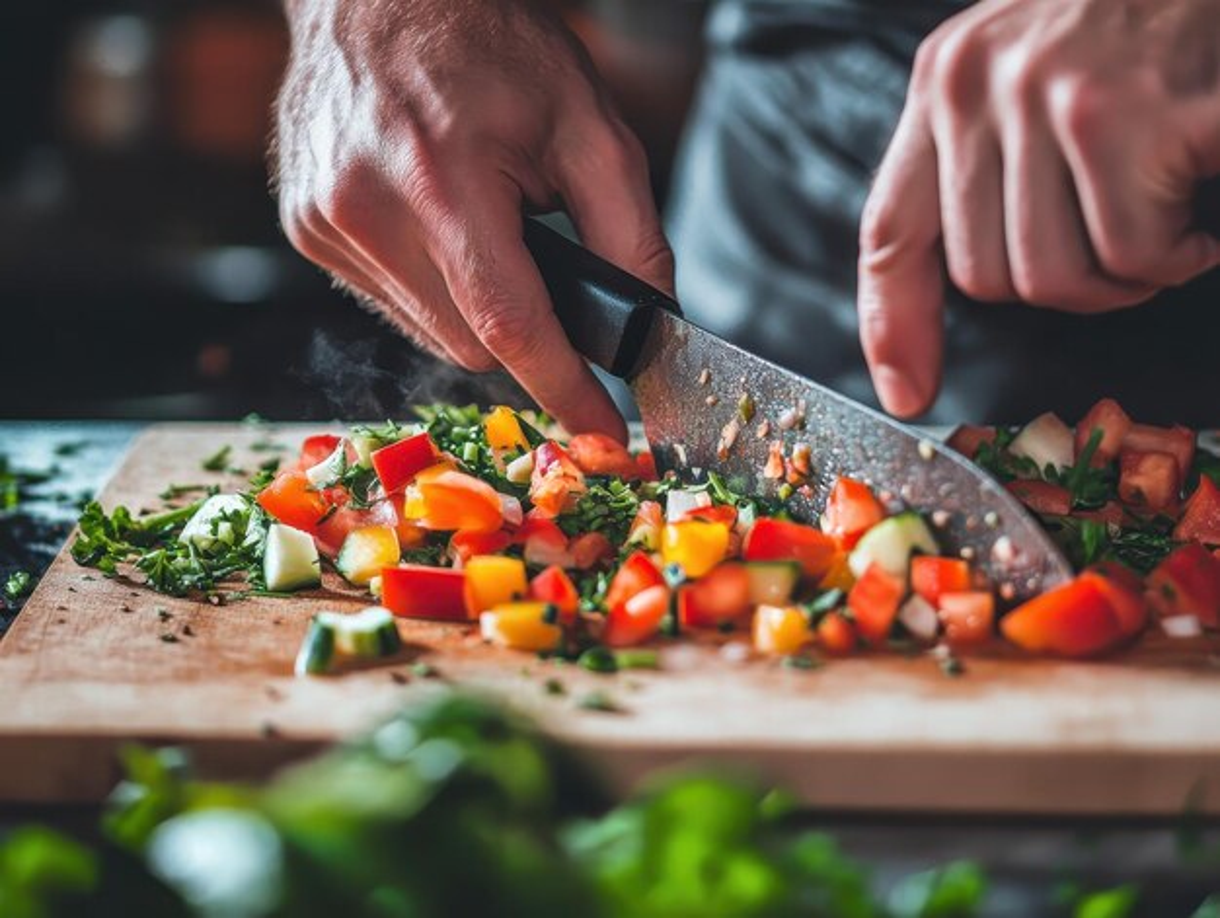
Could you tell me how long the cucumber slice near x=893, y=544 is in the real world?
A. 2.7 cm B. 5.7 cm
A
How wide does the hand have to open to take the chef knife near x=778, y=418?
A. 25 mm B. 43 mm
B
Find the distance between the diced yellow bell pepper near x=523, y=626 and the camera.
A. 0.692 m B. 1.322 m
A
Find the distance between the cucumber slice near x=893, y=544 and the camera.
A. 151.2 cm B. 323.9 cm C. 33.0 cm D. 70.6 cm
D
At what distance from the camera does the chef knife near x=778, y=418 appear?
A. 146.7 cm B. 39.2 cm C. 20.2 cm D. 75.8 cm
D
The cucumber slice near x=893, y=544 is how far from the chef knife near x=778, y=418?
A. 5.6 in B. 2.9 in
B
